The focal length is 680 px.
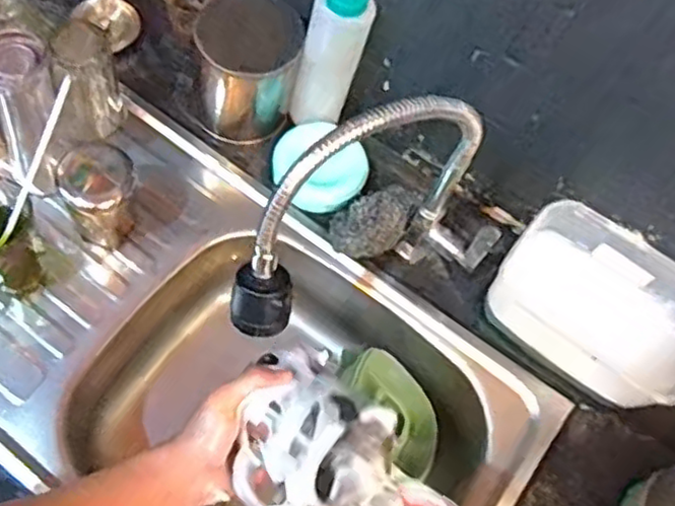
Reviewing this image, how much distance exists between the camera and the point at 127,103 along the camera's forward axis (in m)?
0.790

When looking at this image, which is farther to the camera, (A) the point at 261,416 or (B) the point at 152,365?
(B) the point at 152,365

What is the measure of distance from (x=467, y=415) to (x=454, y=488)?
0.244ft

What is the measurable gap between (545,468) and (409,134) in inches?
15.19

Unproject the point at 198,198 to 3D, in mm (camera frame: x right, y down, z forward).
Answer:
(-149, -59, 714)

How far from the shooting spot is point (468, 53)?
680 mm

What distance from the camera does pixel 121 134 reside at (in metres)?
0.769

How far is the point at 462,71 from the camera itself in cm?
69.8

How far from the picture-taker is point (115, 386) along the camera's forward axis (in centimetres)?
70.7

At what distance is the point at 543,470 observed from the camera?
0.685m

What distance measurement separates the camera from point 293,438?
485 millimetres

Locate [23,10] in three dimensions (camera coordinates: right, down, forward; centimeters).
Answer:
(-30.8, -24.0, 64.0)

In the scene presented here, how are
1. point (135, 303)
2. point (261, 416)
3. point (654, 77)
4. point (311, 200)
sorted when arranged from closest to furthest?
point (261, 416) < point (654, 77) < point (135, 303) < point (311, 200)

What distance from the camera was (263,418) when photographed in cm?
50.8

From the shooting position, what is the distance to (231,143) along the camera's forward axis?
0.808m

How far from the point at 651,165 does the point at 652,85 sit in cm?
8.5

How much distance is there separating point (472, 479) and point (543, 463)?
0.071 m

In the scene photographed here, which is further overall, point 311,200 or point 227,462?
point 311,200

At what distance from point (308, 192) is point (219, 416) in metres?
0.323

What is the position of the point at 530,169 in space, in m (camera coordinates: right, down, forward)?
(0.193, -0.084, 0.738)

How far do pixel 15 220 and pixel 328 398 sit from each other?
0.336 m

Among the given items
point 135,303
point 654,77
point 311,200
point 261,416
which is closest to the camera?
point 261,416
